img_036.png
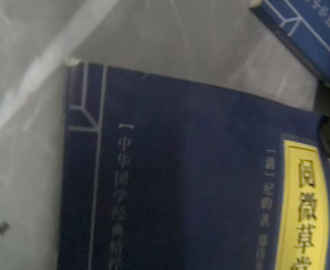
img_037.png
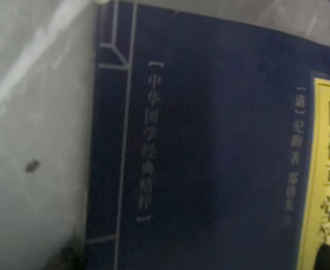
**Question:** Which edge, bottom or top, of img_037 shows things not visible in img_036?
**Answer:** bottom

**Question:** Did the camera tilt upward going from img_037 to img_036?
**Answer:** yes

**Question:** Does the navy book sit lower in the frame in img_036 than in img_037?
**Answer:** yes

